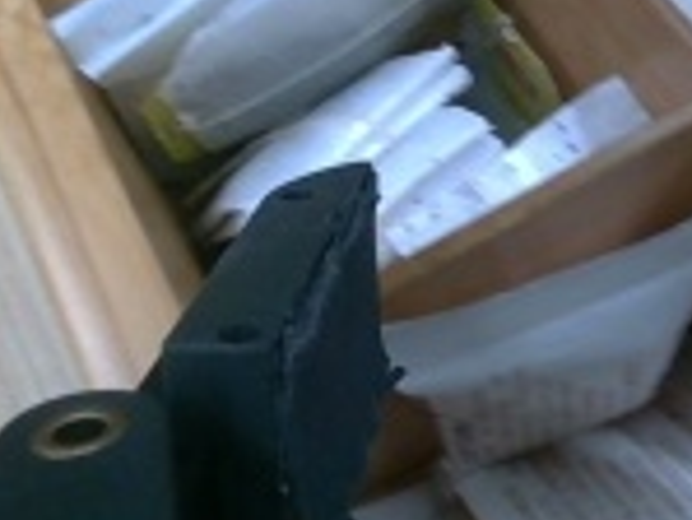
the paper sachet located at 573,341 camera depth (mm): 120
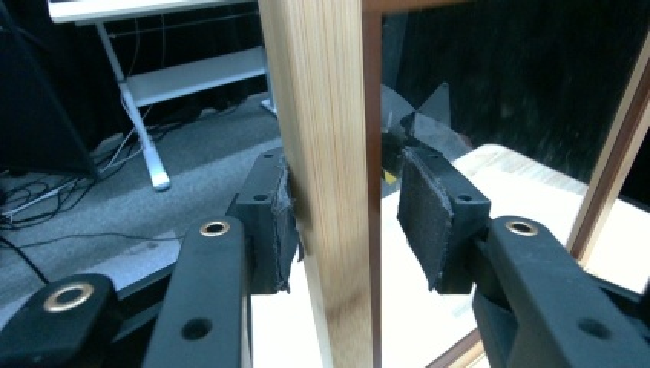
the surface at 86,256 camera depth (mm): 1206
